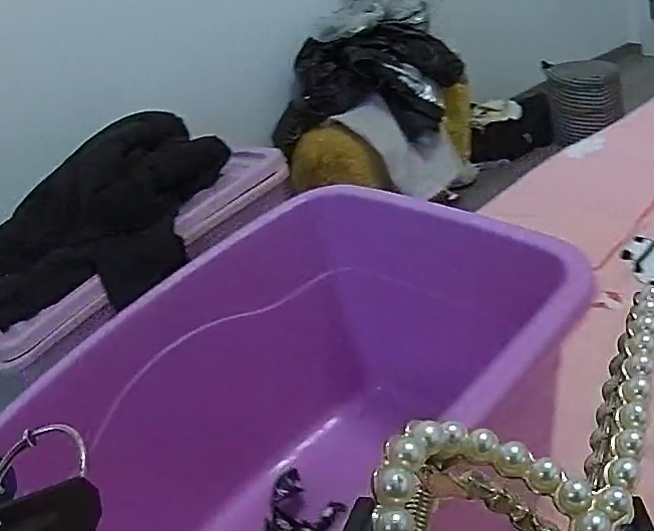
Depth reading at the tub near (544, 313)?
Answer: 29.2 cm.
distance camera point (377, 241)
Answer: 45.5 cm.
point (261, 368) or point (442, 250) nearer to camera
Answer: Point (442, 250).
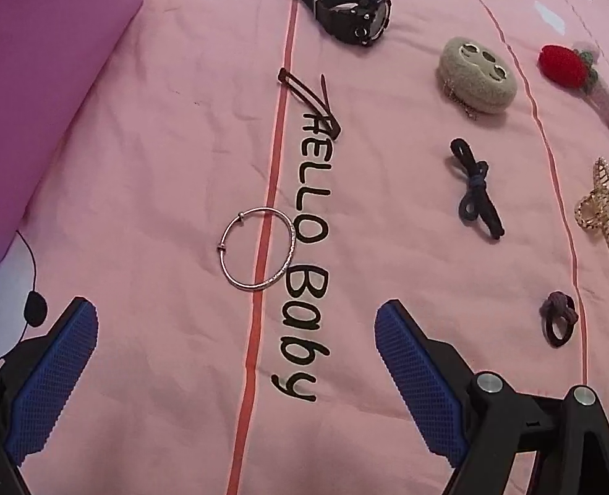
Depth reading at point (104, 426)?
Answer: 16.8 cm.
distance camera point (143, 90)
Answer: 25.0 cm.
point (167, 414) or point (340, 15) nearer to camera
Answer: Point (167, 414).
